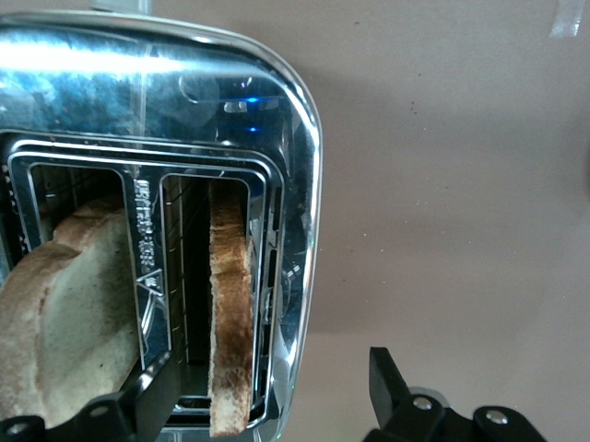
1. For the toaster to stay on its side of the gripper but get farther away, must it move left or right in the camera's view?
Left
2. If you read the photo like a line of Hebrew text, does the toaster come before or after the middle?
After
